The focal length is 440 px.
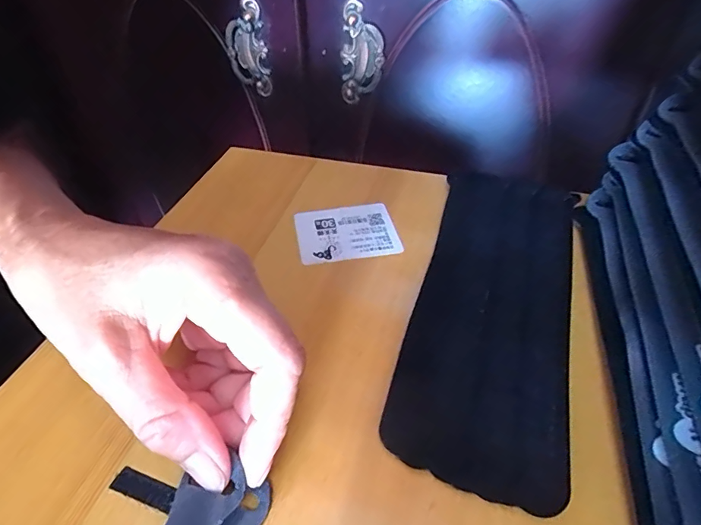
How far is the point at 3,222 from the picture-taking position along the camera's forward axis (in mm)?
164

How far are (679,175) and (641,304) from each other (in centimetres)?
5.8

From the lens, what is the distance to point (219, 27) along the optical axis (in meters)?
0.420

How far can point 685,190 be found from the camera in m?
0.190

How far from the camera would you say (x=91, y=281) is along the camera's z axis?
0.470 feet

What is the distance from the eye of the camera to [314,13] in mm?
395

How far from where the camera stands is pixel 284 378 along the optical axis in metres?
0.144

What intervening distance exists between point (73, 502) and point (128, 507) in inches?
0.85

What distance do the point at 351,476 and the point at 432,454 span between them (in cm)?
3.1

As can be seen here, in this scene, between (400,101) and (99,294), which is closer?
(99,294)

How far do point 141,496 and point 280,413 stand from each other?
6.4 cm

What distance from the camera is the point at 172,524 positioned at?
0.144 metres

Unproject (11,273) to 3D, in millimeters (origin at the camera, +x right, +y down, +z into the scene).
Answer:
(-124, 4, 150)

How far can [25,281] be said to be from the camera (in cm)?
14.8

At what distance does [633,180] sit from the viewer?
23.6 cm

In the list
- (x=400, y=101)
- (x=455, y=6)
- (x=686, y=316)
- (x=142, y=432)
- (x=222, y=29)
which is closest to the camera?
(x=142, y=432)

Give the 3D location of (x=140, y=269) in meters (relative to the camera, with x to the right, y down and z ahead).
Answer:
(-0.072, 0.002, 0.144)

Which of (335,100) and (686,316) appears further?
(335,100)

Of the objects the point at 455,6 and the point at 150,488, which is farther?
the point at 455,6

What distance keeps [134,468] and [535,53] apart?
408 millimetres

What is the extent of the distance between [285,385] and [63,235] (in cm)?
9.7

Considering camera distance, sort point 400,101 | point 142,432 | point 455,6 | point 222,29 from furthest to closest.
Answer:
point 400,101, point 222,29, point 455,6, point 142,432

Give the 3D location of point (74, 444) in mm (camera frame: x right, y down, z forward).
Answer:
(-109, 72, 164)
